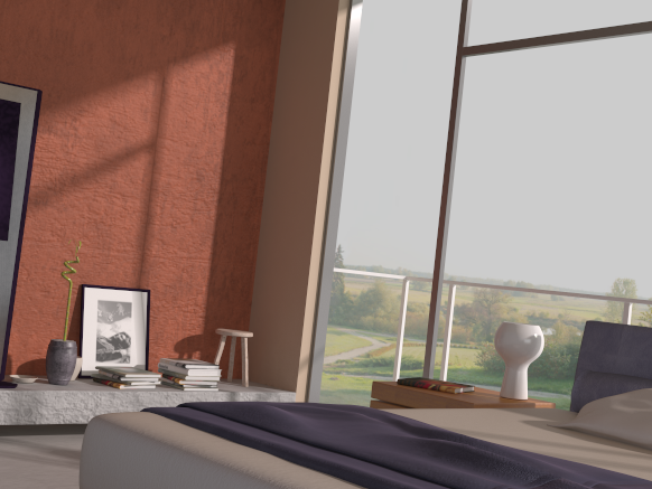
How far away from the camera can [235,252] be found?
6664 mm

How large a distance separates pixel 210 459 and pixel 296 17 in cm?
479

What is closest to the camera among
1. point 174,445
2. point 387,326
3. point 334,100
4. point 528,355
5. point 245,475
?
point 245,475

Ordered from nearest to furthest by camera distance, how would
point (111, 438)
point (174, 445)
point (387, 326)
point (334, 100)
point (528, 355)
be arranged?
1. point (174, 445)
2. point (111, 438)
3. point (528, 355)
4. point (334, 100)
5. point (387, 326)

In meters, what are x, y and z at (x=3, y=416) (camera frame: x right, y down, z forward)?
(-1.64, 0.88, 5.09)

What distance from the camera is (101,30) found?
19.6ft

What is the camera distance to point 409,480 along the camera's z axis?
2261 mm

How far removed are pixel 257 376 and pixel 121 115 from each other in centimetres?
193

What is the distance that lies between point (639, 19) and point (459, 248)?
6.99 m

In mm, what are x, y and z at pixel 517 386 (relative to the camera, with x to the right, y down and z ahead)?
(857, 638, 4447)

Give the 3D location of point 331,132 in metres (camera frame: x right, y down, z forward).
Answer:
(0.03, -0.72, 6.40)

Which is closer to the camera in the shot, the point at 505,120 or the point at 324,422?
the point at 324,422

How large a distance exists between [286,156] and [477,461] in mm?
4444

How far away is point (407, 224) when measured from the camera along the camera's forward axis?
76.5ft

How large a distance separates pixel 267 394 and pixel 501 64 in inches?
734

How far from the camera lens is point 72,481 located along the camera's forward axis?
4.43 m

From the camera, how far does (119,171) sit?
6.08 meters

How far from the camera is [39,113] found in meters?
5.74

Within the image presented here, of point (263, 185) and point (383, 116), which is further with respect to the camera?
point (383, 116)

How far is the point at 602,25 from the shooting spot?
77.2 feet

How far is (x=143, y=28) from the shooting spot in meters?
6.15

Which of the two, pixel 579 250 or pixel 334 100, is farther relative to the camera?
pixel 579 250

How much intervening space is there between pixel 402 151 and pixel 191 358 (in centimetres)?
1736
